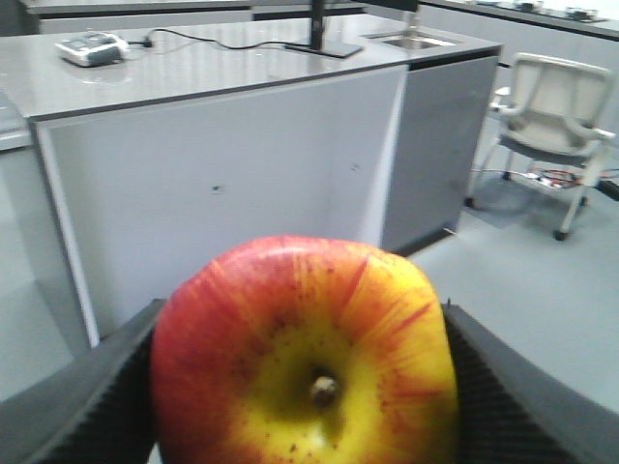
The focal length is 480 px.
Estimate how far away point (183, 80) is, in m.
1.268
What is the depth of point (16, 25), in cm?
266.1
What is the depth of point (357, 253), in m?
0.102
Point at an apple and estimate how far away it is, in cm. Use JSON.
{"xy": [302, 350], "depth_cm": 9.7}
